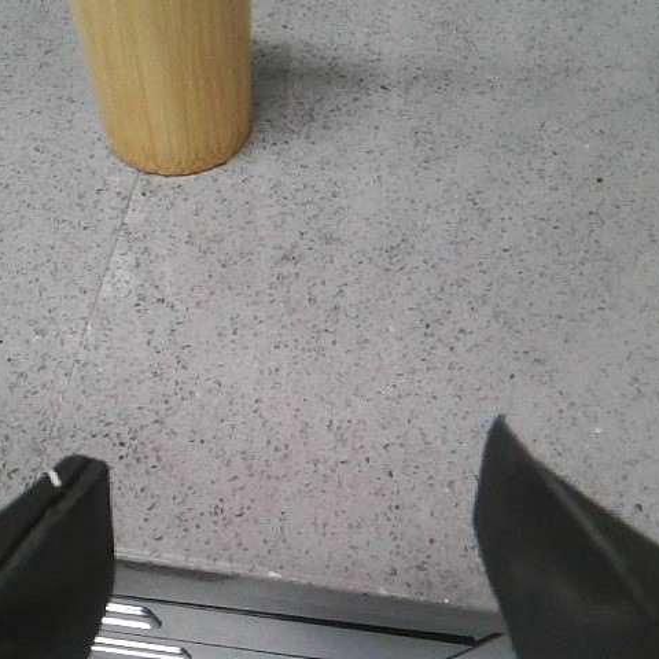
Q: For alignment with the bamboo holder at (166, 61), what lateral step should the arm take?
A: 0.052 meters to the left
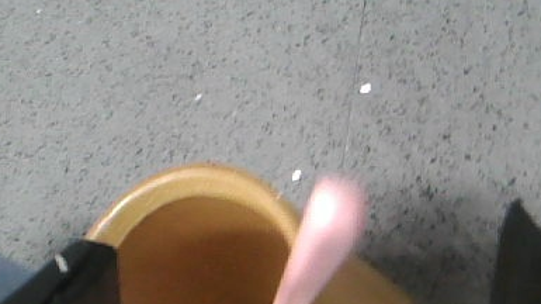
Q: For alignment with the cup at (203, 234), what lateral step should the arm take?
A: 0.032 meters to the left
